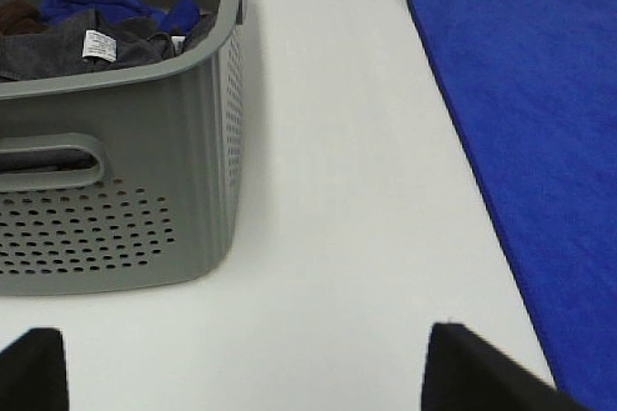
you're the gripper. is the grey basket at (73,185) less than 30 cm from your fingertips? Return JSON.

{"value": true}

